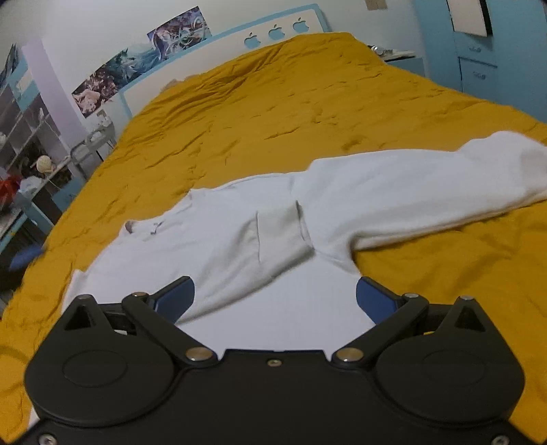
Can you tell how far the point at [168, 71] is from the camera (centimetres)? -> 143.7 cm
Tell me how far into the scene the point at [417, 76] sits, measured from the camera. Answer in centimetres. -> 66.9 cm
How far off is the point at [79, 88] from the point at [476, 168] (centimetres)? -> 238.6 cm
Tell me the distance from the viewpoint to the point at [171, 139]. Answer in centimetres. -> 102.6 cm
Tell me how far into the scene the point at [79, 88] sits, measured from the camera. Answer in centimetres. -> 138.1 cm
Camera-to-point at [356, 203] range (centimetres)? -> 27.9 cm
